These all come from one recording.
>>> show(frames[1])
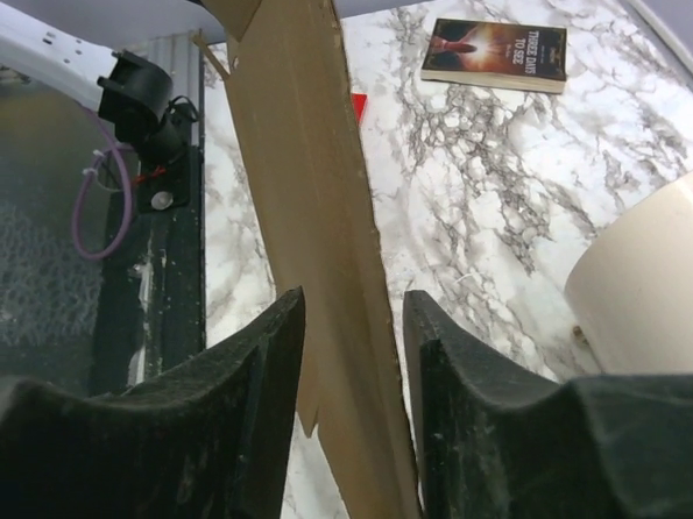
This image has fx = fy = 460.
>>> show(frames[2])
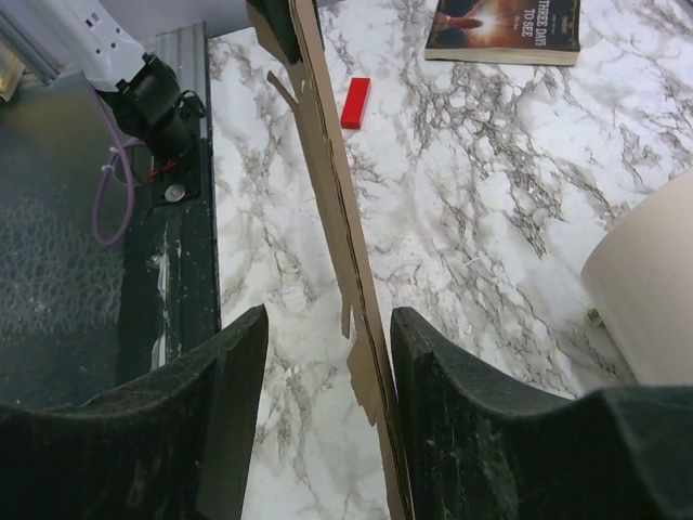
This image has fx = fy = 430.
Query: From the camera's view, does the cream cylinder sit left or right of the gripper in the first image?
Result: right
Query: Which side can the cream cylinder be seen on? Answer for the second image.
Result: right
